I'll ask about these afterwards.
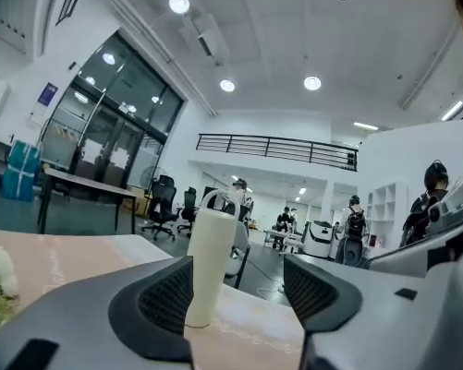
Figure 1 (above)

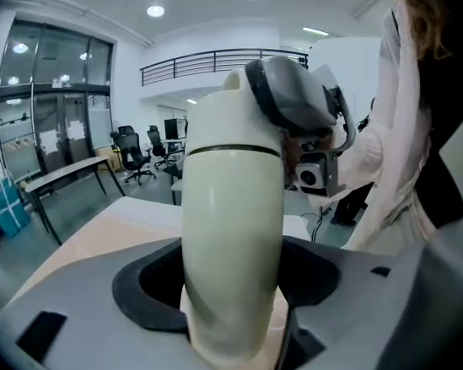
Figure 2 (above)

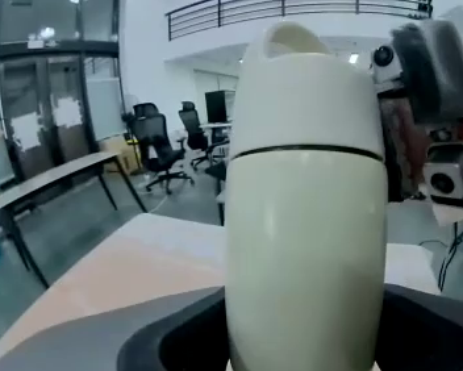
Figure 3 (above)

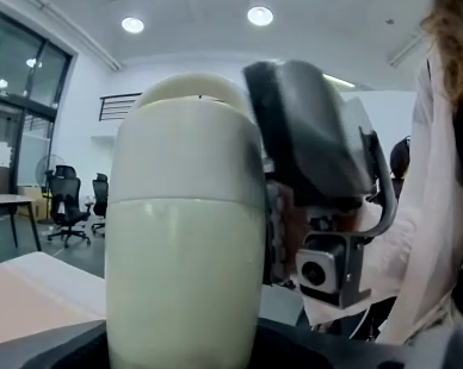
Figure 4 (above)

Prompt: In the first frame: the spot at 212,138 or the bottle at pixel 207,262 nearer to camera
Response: the bottle at pixel 207,262

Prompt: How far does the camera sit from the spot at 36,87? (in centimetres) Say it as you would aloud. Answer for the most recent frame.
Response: two hundred fifty-nine centimetres

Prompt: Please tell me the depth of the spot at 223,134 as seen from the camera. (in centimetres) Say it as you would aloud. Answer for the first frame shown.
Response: five hundred forty-nine centimetres

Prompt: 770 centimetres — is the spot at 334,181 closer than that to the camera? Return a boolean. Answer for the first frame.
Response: true

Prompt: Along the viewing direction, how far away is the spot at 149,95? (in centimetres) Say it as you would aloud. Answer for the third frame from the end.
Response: three hundred sixty-two centimetres

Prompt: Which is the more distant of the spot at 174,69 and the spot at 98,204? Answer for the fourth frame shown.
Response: the spot at 174,69

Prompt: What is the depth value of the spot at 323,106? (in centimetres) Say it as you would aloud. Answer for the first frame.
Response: four hundred twenty-two centimetres

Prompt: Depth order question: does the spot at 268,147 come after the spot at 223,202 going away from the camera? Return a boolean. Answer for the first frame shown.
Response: true

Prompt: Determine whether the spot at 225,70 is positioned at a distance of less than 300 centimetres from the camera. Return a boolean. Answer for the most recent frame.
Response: false

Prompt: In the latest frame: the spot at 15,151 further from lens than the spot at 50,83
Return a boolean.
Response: false

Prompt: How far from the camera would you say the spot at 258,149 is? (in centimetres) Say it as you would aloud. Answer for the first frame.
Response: four hundred eighty-two centimetres

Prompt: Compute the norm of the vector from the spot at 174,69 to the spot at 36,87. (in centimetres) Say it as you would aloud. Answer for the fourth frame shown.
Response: three hundred fifty-nine centimetres

